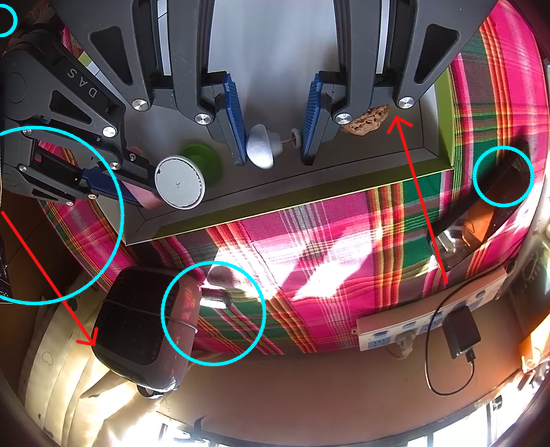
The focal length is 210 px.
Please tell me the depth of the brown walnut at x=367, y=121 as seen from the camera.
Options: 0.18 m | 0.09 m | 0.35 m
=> 0.09 m
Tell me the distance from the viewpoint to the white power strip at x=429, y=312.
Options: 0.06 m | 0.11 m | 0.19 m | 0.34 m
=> 0.19 m
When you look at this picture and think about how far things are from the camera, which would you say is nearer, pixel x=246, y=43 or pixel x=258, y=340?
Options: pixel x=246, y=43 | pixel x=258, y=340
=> pixel x=246, y=43
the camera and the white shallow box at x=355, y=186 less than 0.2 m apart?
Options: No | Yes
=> Yes
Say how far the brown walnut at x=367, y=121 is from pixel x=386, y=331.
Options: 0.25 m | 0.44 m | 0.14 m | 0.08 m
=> 0.25 m
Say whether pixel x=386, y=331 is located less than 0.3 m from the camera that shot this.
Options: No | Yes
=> Yes
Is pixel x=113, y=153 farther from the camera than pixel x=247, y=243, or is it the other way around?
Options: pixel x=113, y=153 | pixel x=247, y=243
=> pixel x=247, y=243
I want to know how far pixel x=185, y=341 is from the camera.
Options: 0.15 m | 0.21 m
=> 0.15 m
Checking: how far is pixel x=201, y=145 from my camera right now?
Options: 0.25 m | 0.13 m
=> 0.13 m
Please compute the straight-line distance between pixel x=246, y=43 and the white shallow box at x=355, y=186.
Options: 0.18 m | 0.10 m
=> 0.10 m
